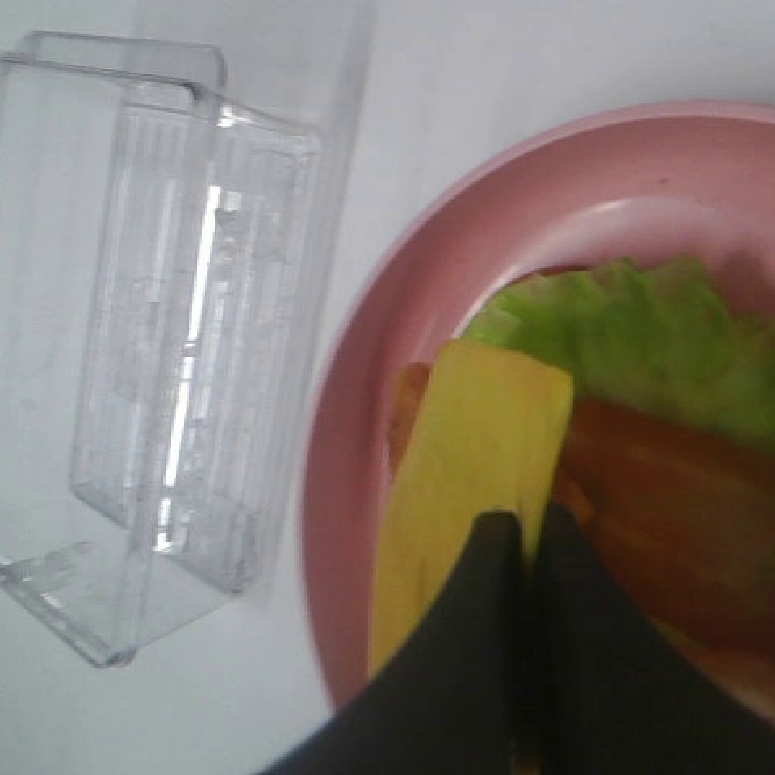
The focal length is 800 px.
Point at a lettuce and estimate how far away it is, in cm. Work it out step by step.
Location: (646, 339)
Edges: (667, 420), (711, 284)
Apparent span = sqrt((711 - 667)^2 + (420 - 284)^2) = 143 px
Real span: about 3.1 cm
Depth = focal length * real span / apparent span = 800 * 3.1 / 143 = 17.3 cm
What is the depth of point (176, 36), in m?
0.320
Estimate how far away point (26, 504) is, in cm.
37.2
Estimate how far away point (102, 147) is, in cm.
34.7
